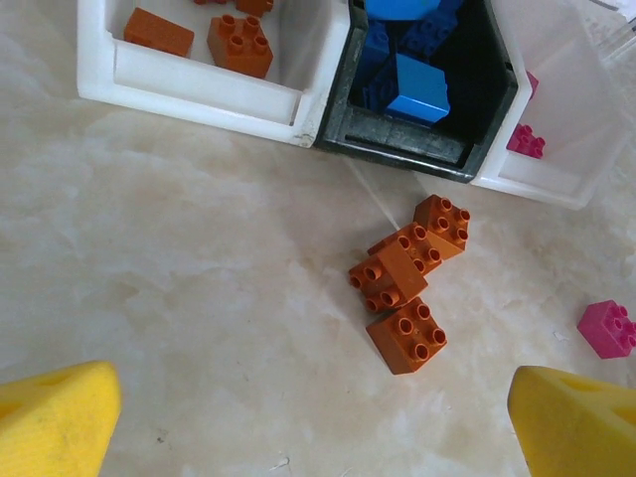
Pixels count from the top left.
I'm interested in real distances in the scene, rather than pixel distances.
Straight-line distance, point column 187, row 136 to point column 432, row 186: 18 centimeters.
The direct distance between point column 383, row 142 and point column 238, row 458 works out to 19 centimeters.
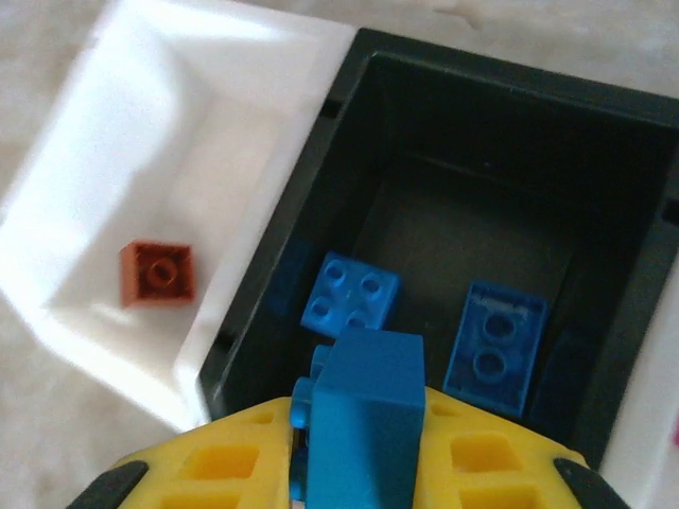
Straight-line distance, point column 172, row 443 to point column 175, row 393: 12 centimeters.
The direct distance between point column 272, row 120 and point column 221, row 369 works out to 16 centimeters.
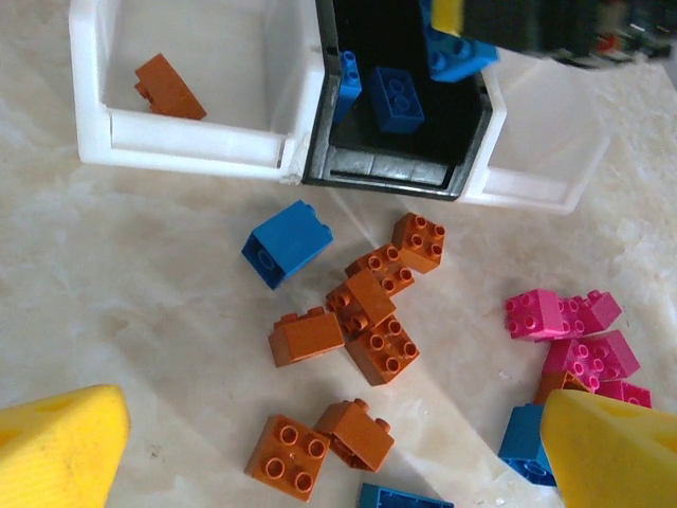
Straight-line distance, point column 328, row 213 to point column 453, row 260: 11 centimeters.
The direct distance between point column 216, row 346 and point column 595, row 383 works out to 27 centimeters.
